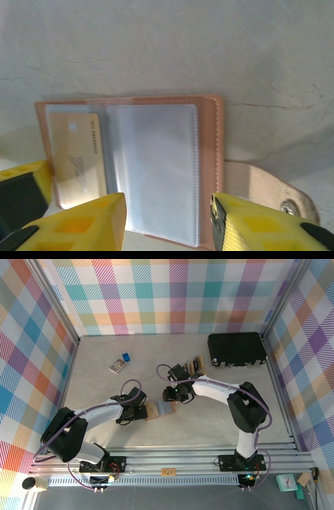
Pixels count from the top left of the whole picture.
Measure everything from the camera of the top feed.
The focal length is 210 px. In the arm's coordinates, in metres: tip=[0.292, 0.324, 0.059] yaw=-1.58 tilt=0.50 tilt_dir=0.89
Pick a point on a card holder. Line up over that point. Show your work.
Card holder: at (156, 167)
Going straight down, the gripper lands at: (194, 169)
Error right in the image ≈ -0.028 m
Error up in the image ≈ -0.002 m
Image right, in the arm's axes = (cos(yaw), sin(yaw)) = (cos(-1.58), sin(-1.58)) = (-0.009, -1.000)
Image up, in the arm's axes = (-sin(yaw), cos(yaw)) = (1.000, -0.009)
Move = error right * image right + error up * image up = -0.028 * (-0.009, -1.000) + (-0.002) * (1.000, -0.009) = (-0.002, 0.028) m
New position = tip + move = (0.292, 0.324) + (-0.002, 0.028) = (0.290, 0.352) m
Distance to move = sqrt((-0.002)^2 + 0.028^2) = 0.028 m
Lined up before moving (within 0.02 m)? 0.028 >= 0.02, so no
